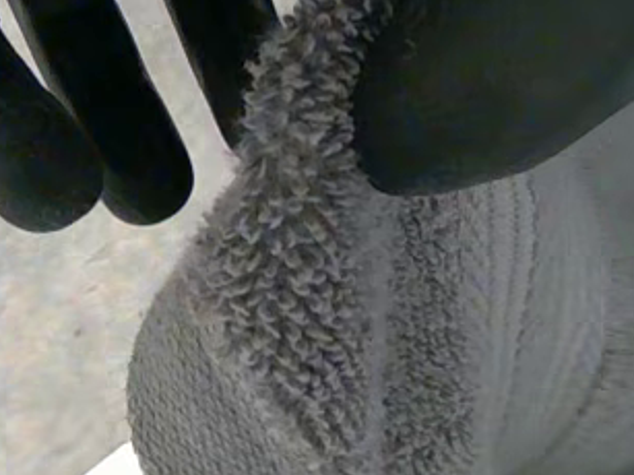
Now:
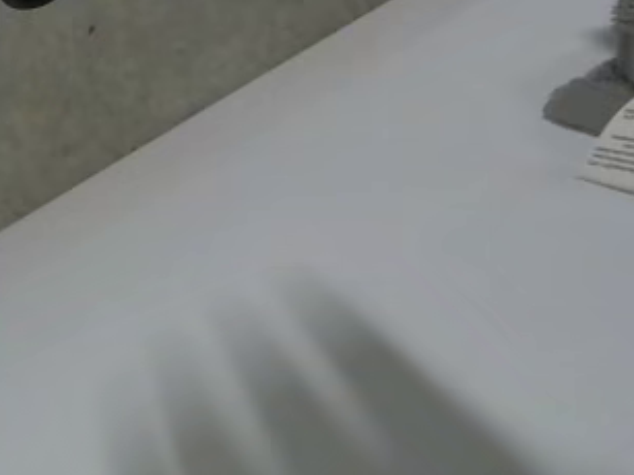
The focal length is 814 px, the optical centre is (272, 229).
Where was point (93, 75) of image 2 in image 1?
[82, 374]
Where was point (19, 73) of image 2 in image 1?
[12, 381]
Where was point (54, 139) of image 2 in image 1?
[48, 441]
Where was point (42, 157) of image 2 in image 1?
[37, 461]
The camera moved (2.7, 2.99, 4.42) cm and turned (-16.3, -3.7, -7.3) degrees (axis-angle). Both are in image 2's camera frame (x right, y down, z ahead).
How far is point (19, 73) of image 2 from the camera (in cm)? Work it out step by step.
Same point in image 1: (12, 381)
Lens distortion: small
Without the rotation = (12, 381) rotated by (16.3, 3.7, 7.3) degrees = (68, 117)
Parallax in x = 68 − 19 = 49 px
Pixels from centre = 68 − 272 = -204 px
Depth = (focal length × move right − pixels from centre × move ahead) ÷ parallax = (814 × 2.7 − (-204) × 4.42) ÷ 49 = (2197.8 − (-901.68)) ÷ 49 = 3099.48 ÷ 49 = 63.3 cm
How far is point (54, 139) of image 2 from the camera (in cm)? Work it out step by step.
Same point in image 1: (48, 441)
Lens distortion: small
Without the rotation = (48, 441) rotated by (16.3, 3.7, 7.3) degrees = (100, 179)
Parallax in x = 100 − 54 = 46 px
Pixels from centre = 100 − 272 = -172 px
Depth = (focal length × move right − pixels from centre × move ahead) ÷ parallax = (814 × 2.7 − (-172) × 4.42) ÷ 46 = (2197.8 − (-760.24)) ÷ 46 = 2958.04 ÷ 46 = 64.3 cm
